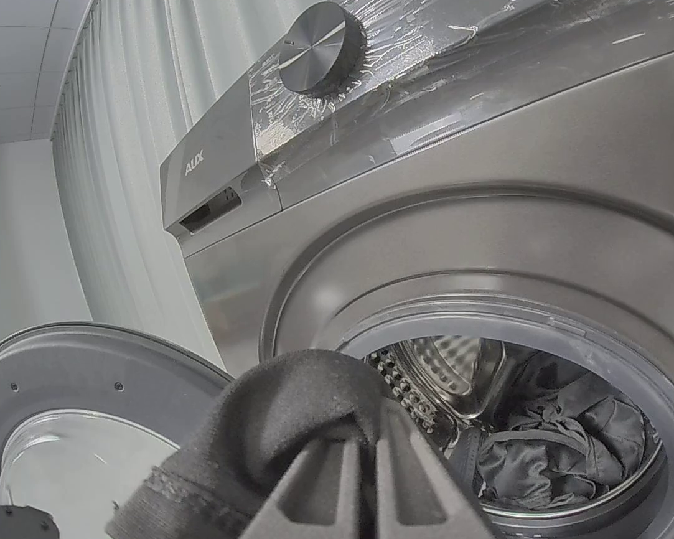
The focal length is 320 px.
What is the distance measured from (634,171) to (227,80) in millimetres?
1138

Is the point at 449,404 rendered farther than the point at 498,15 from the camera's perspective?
Yes

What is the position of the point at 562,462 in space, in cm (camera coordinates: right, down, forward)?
(29.0, 26.5, 34.0)

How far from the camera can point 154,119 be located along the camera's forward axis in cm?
129.3

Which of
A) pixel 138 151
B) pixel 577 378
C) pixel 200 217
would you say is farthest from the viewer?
pixel 138 151

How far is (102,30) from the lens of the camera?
1.63m

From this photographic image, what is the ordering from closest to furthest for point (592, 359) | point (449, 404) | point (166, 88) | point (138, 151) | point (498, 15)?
1. point (498, 15)
2. point (592, 359)
3. point (449, 404)
4. point (166, 88)
5. point (138, 151)

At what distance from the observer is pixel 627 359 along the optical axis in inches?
5.28

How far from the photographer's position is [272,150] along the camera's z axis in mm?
219

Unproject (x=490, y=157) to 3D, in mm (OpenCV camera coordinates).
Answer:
(76, -54, 143)

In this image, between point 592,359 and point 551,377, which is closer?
point 592,359

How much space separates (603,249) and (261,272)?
25.5cm

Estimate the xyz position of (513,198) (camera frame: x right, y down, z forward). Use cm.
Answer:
(8.9, -3.4, 14.7)

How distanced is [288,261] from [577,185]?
0.679ft

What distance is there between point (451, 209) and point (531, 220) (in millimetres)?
44

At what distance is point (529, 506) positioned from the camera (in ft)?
1.02

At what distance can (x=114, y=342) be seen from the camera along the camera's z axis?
287 mm

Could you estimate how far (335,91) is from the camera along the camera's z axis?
174 millimetres

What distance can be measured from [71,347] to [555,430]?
1.947ft

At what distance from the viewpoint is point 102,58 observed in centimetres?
166.8

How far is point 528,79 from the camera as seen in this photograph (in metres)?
0.12

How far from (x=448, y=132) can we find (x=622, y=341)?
0.486 feet
